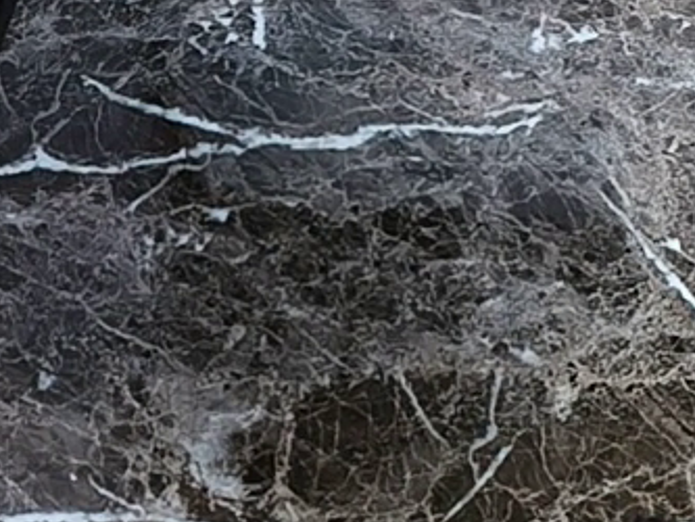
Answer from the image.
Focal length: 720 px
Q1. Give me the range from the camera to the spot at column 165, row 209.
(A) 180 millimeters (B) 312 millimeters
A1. B

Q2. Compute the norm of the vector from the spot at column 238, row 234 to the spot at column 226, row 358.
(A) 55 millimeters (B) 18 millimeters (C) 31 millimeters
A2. A

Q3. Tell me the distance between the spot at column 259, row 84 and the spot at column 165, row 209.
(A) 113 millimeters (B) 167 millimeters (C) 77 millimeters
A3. C

